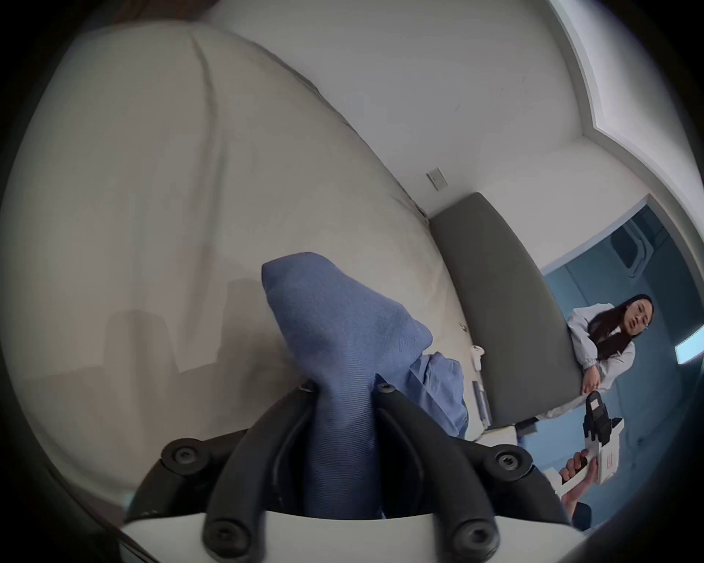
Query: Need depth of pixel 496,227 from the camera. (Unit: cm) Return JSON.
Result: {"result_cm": 109.2}
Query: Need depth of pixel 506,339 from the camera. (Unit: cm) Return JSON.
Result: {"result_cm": 79.9}
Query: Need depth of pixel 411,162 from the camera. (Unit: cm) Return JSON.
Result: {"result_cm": 124.2}
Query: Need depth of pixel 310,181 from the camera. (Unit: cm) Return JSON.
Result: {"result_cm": 32.9}
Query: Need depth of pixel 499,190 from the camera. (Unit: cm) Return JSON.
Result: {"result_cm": 123.7}
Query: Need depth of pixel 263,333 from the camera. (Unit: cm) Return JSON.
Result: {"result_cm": 15.9}
